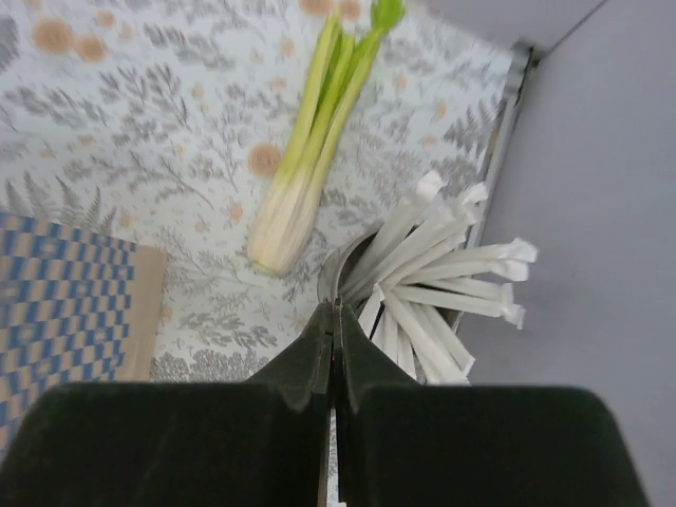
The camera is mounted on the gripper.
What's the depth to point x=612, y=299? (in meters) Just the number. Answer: 0.306
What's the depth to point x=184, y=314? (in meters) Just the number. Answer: 0.446
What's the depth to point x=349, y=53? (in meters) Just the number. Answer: 0.468
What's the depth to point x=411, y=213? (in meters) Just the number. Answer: 0.281
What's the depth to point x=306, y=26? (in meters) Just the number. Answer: 0.483
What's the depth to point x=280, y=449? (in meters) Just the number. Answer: 0.043
